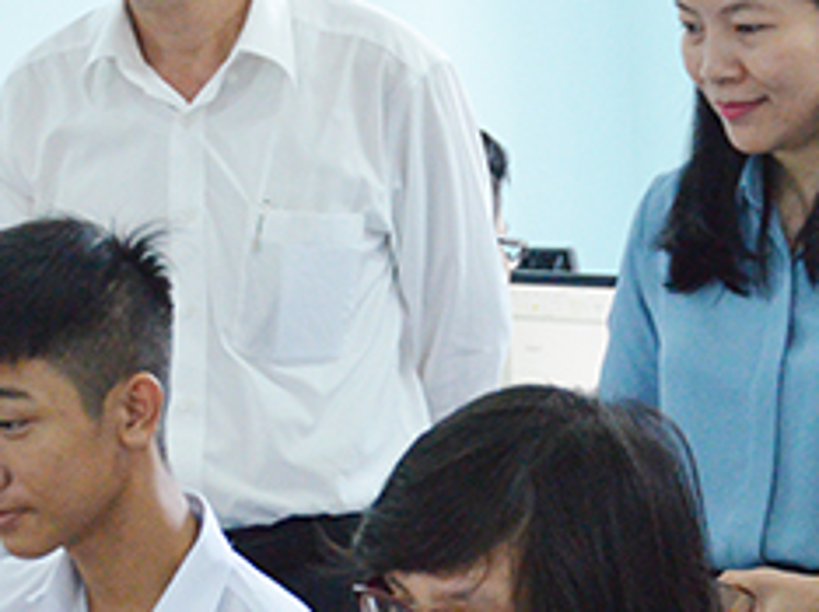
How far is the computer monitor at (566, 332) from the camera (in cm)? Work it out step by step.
Endpoints: (584, 272), (584, 392)
Physical size ≈ 21.8 cm
Size in pixels = 392 − 272 = 120 px
Focal length ≈ 2170 px
Depth = focal length × physical size ÷ size in pixels = 2170 × 21.8 ÷ 120 = 394.2 cm
